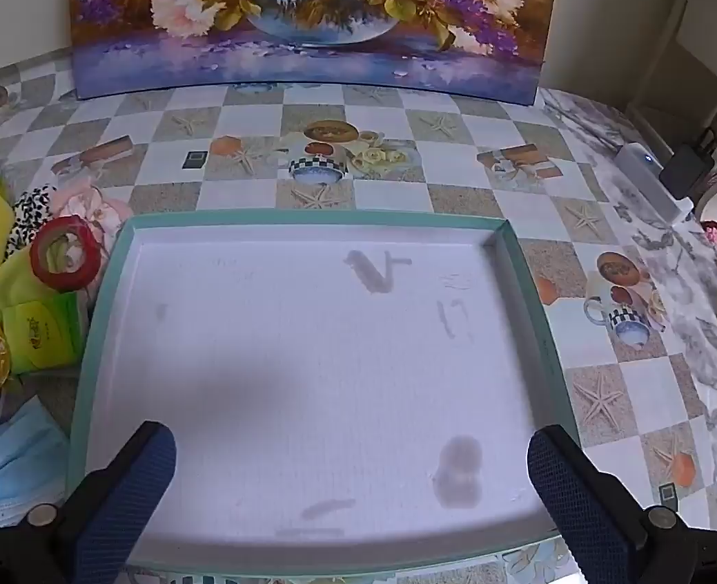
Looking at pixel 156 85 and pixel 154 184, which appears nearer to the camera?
pixel 154 184

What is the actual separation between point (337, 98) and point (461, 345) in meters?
0.308

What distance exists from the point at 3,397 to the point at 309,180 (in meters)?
0.301

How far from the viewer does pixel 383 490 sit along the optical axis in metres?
0.220

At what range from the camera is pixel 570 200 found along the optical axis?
0.388 m

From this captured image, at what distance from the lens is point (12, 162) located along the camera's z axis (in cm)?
34.1

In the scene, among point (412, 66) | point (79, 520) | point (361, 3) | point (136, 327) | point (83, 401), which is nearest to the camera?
point (79, 520)

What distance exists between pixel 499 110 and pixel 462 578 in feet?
1.573

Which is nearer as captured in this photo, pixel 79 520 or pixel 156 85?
pixel 79 520

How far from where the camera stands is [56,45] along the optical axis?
0.428 metres

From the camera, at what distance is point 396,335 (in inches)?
10.92

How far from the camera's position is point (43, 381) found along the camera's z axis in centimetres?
22.5

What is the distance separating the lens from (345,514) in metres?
0.210

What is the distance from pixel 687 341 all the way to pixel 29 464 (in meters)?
0.525

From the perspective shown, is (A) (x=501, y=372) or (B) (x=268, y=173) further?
(B) (x=268, y=173)

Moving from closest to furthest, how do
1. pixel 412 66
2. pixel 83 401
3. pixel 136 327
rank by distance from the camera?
1. pixel 83 401
2. pixel 136 327
3. pixel 412 66

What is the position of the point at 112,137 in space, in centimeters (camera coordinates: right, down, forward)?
(-25.7, -16.4, 37.0)

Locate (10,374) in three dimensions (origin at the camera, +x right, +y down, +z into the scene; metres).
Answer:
(-0.230, 0.054, 0.207)

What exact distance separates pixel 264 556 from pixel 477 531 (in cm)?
12.1

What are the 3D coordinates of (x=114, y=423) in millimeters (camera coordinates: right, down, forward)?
(-149, 80, 219)

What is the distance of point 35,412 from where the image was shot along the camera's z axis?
0.197 m

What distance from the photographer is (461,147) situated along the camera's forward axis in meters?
0.406
